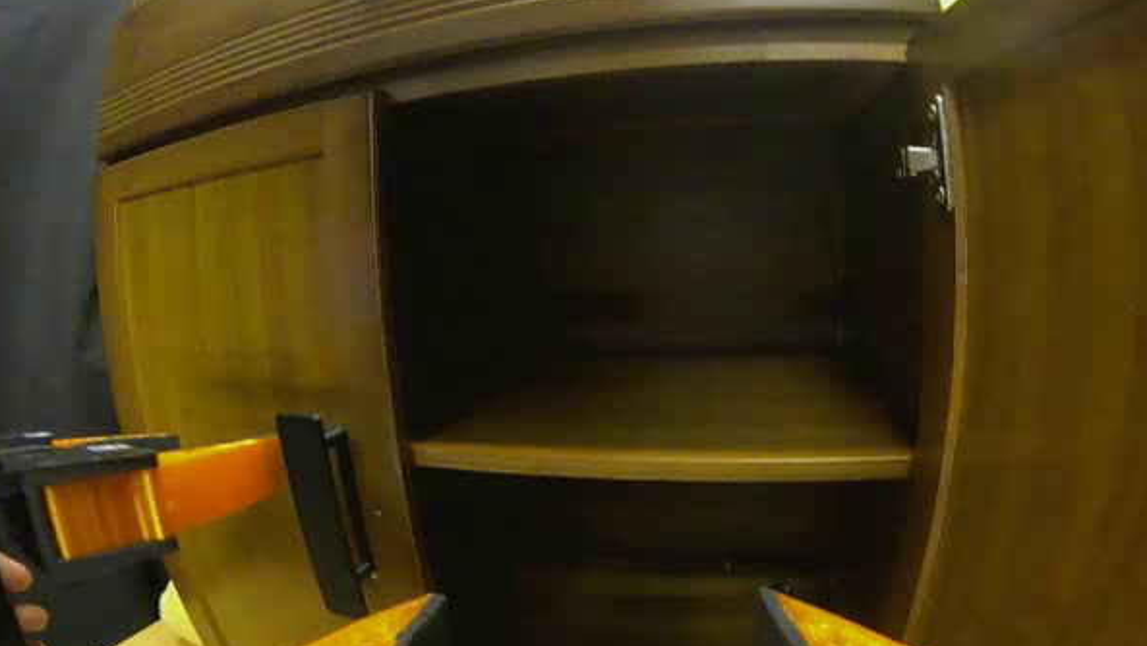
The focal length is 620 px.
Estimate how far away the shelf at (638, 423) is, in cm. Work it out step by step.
Actual size ≈ 24.4 cm
Edges: (446, 428), (876, 417)
Size in pixels = √((876 − 446)² + (428 − 417)²) = 430 px
Depth = focal length × actual size / size in pixels = 620 × 24.4 / 430 = 35.2 cm
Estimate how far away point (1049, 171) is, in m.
0.150
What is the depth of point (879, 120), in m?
0.314
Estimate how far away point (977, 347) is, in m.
0.207
